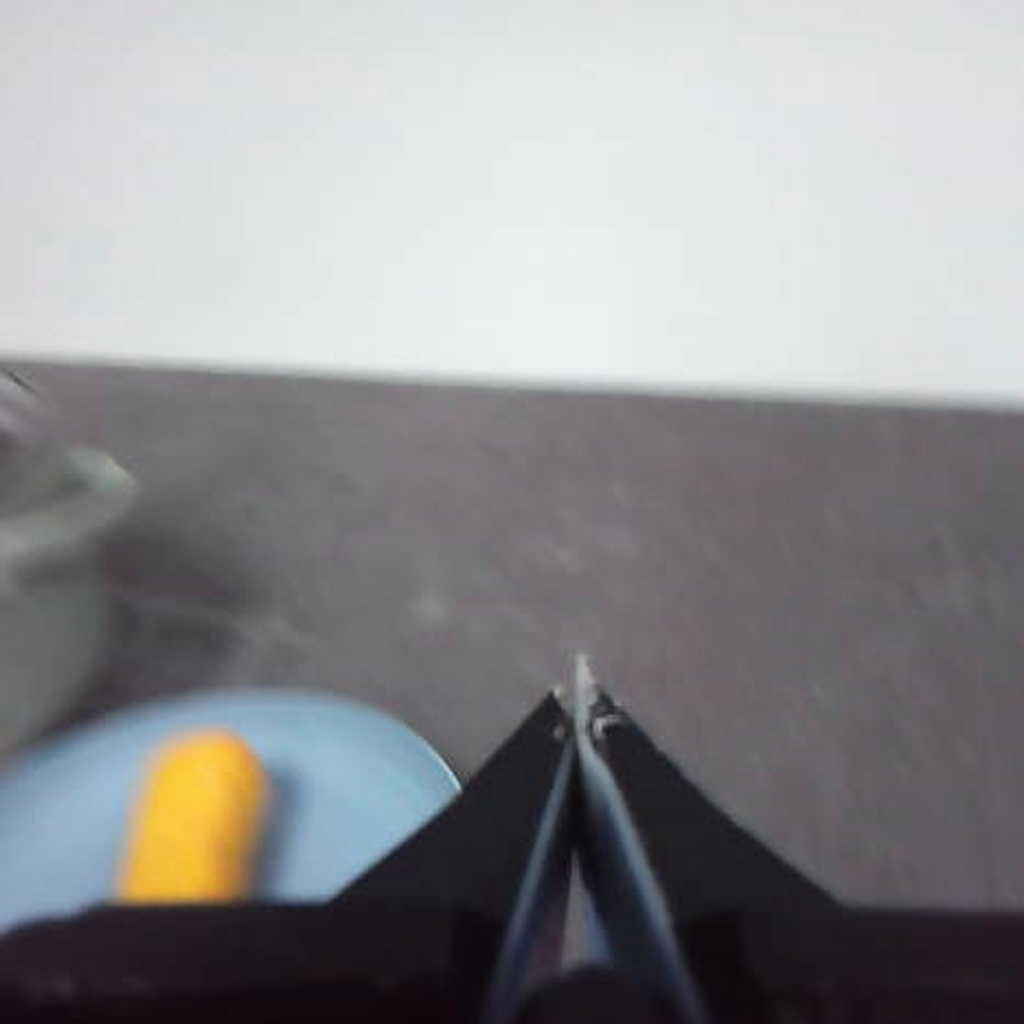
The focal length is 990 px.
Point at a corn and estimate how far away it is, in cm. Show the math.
Location: (202, 801)
Opposite edges: (135, 807), (260, 833)
Apparent size = sqrt((260 - 135)^2 + (833 - 807)^2) = 128 px
Actual size ≈ 4.3 cm
Depth = focal length * actual size / apparent size = 990 * 4.3 / 128 = 33.3 cm
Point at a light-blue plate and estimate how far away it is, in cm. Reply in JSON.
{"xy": [27, 845], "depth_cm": 36.5}
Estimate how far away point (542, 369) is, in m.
0.793
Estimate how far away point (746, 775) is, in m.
0.406
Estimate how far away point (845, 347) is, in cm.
73.7
